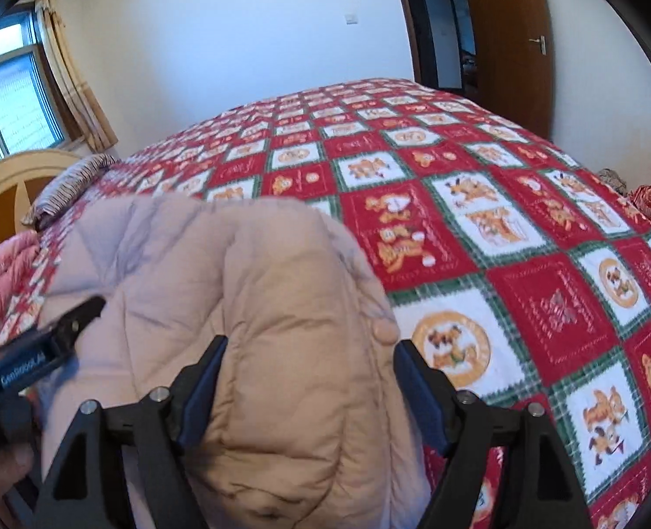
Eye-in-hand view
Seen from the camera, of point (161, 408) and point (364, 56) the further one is point (364, 56).
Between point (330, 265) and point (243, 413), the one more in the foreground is point (243, 413).
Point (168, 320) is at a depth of 12 centimetres.
